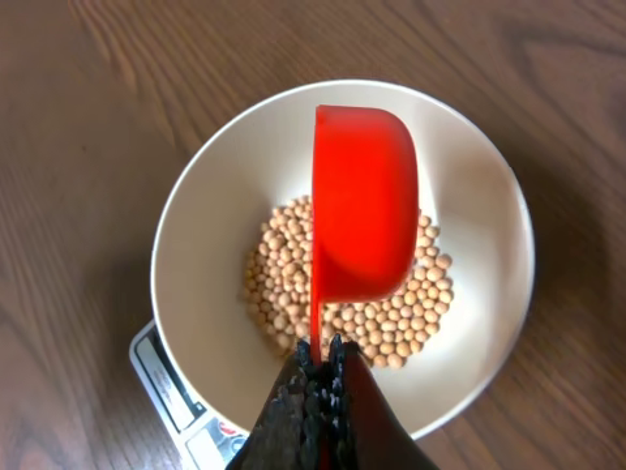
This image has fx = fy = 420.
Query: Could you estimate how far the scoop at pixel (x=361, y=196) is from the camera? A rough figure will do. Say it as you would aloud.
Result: ten centimetres
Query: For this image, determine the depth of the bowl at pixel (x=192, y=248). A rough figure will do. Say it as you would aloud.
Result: twenty-two centimetres
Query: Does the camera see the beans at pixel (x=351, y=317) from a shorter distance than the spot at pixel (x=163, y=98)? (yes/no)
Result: yes
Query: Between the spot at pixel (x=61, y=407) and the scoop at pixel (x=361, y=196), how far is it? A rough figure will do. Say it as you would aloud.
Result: thirty centimetres
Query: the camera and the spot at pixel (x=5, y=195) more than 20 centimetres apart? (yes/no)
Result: yes
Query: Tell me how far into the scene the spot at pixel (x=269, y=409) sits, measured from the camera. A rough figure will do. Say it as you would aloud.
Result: seven centimetres
